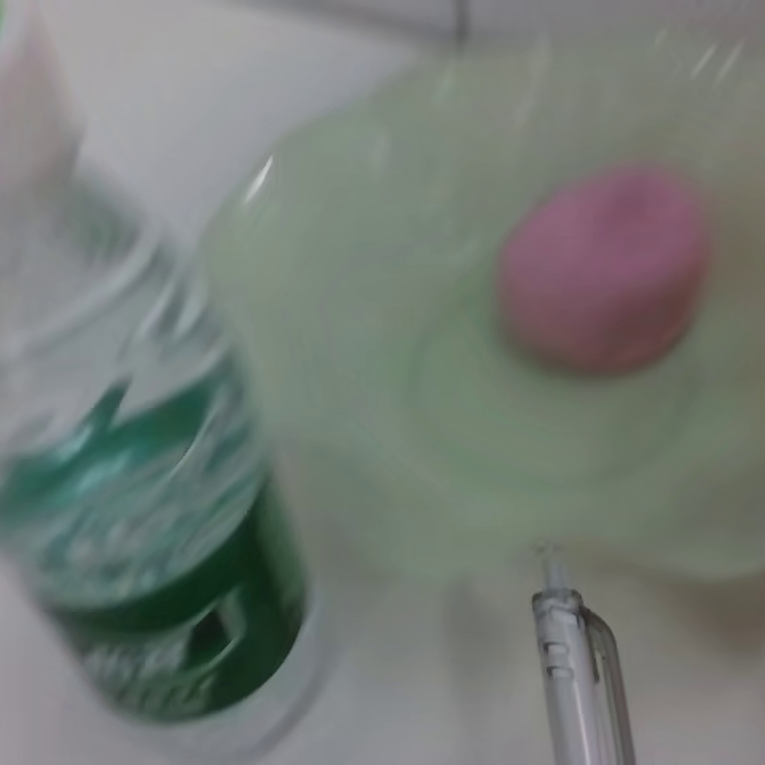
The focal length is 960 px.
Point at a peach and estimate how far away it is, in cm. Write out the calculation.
Location: (608, 268)
Edges: (498, 270), (708, 270)
Size in pixels = 708 - 498 = 210 px
True size: about 6.2 cm
Depth = focal length * true size / size in pixels = 960 * 6.2 / 210 = 28.3 cm
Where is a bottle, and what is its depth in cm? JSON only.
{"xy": [126, 480], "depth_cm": 16.9}
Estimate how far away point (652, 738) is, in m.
0.227
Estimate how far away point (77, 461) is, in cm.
16.4
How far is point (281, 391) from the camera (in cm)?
30.6
